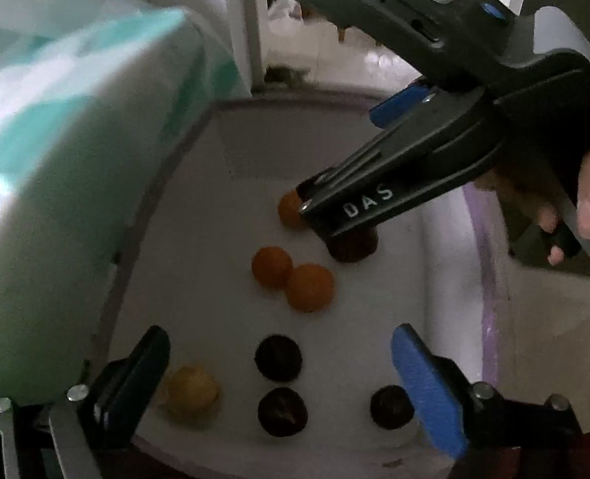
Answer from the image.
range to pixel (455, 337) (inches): 8.3
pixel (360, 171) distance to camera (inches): 4.5
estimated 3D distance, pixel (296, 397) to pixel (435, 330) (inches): 5.5
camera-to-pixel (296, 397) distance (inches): 9.3
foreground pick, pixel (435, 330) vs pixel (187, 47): pixel (187, 47)
